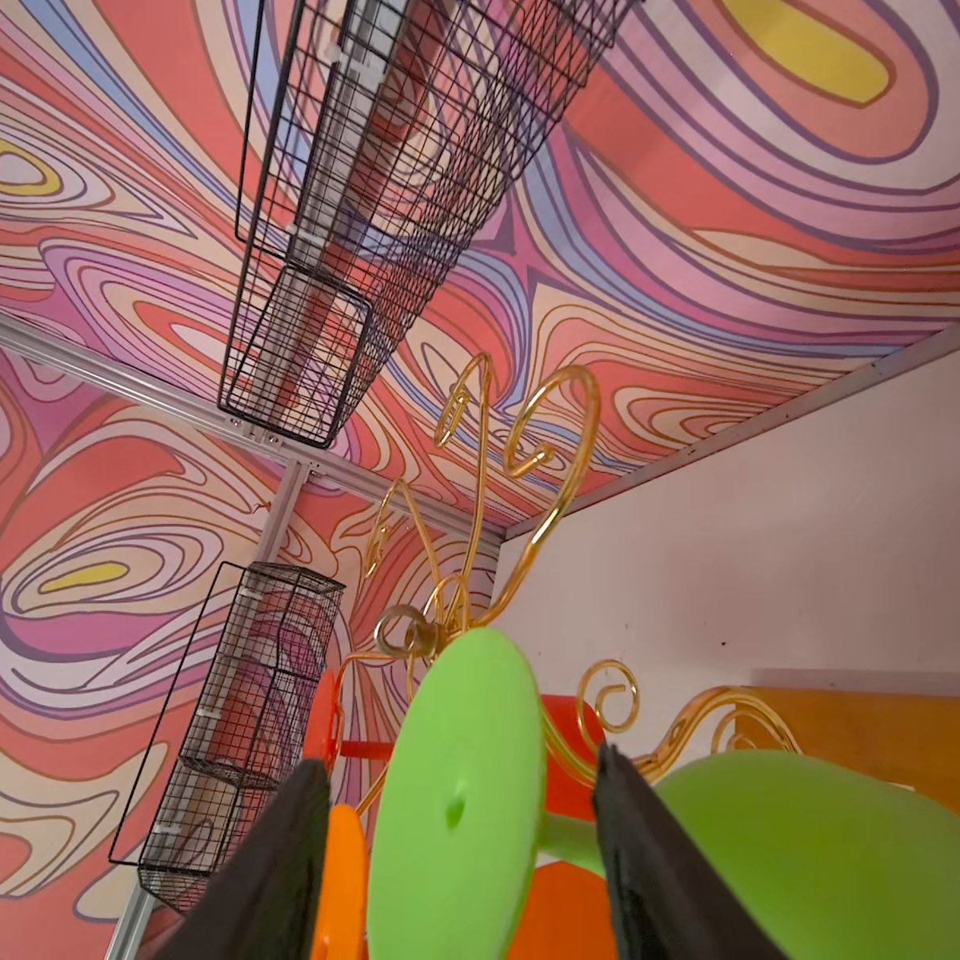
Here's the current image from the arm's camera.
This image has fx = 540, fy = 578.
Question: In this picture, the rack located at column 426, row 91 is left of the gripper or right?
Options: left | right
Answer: left

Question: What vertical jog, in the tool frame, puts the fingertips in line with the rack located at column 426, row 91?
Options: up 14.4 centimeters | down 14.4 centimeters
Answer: up 14.4 centimeters

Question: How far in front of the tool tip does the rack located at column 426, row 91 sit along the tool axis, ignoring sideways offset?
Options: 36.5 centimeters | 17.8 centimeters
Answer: 36.5 centimeters

